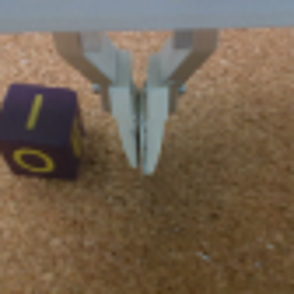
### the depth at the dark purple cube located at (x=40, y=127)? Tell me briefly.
Somewhere near 175 mm.

